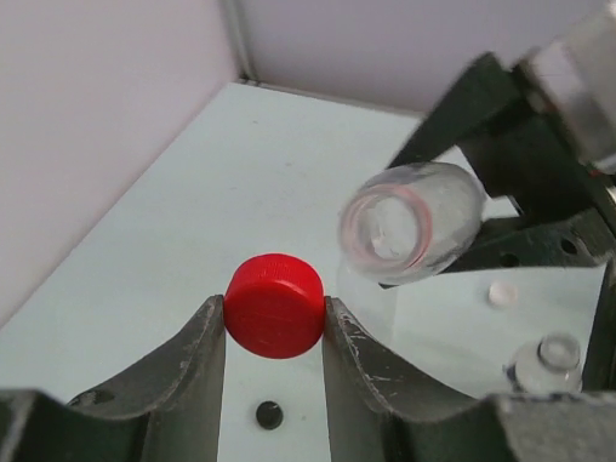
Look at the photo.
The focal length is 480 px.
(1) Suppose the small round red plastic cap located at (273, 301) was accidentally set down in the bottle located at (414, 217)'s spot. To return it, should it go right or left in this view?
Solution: left
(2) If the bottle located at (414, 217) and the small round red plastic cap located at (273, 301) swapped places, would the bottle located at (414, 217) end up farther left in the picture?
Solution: yes
